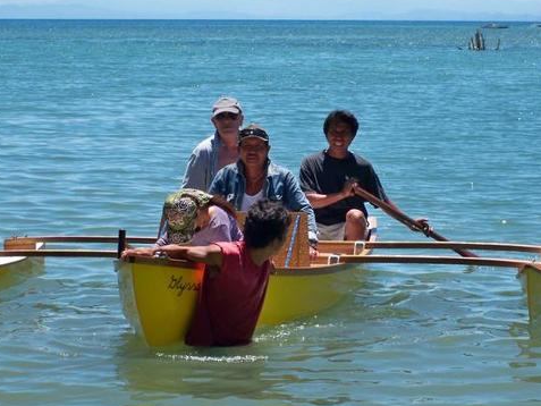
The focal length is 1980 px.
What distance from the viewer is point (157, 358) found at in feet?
39.9

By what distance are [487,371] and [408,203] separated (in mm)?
11577

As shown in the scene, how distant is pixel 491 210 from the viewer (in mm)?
22781

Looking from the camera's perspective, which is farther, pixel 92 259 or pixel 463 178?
pixel 463 178

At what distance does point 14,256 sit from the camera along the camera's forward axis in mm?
15385

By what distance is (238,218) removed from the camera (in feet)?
42.4

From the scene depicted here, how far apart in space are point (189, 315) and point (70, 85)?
1869 inches

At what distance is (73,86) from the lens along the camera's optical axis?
57.9 meters

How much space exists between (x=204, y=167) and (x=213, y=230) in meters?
2.47

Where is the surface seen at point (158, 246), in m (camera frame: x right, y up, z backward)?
(-0.66, -0.26, -11.70)

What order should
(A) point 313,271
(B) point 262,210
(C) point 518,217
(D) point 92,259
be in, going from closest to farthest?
(B) point 262,210 → (A) point 313,271 → (D) point 92,259 → (C) point 518,217

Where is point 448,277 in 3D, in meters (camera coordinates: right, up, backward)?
(1.54, -0.64, -17.05)

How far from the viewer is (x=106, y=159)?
95.7 feet

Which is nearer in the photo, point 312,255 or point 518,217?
point 312,255

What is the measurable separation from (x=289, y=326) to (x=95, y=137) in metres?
20.9

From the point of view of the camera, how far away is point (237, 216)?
42.2 ft

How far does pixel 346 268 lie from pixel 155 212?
791 centimetres

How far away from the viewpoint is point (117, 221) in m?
21.0

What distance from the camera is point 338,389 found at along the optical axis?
38.3 feet

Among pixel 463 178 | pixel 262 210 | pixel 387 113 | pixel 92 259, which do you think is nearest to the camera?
pixel 262 210

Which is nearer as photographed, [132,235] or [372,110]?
[132,235]

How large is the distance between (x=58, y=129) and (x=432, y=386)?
2481cm

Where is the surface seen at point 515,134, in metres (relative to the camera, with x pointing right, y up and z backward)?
(4.73, 1.32, -38.19)
